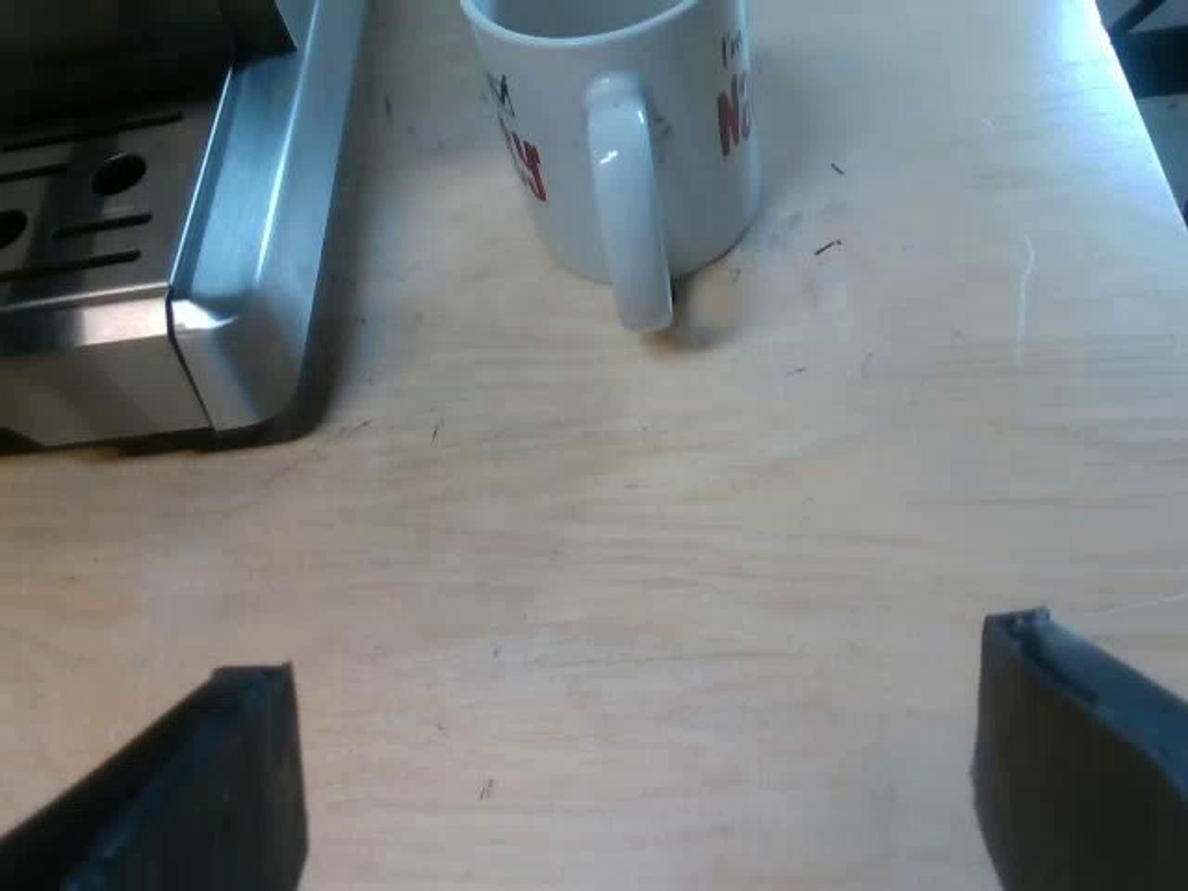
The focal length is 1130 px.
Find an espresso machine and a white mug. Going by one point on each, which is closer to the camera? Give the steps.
Espresso machine: pixel (171, 129), depth ≈ 37.5 cm
White mug: pixel (624, 97), depth ≈ 30.6 cm
Compare the depths: 30.6 < 37.5
Answer: white mug
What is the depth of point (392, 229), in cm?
41.4
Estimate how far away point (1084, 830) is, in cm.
8.9
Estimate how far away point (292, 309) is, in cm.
35.2
